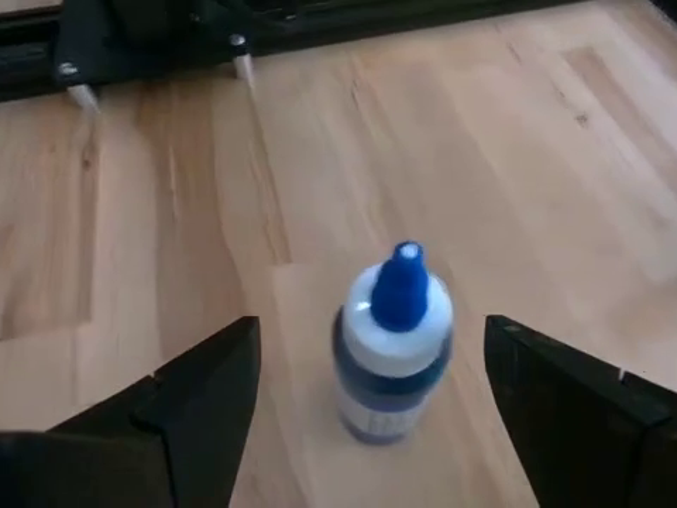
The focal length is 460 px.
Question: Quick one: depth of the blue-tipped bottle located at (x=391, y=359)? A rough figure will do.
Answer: 11 cm

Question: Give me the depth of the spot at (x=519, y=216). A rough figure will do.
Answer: 25 cm

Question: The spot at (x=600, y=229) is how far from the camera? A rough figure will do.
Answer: 24 cm

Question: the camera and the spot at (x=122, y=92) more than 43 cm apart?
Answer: no

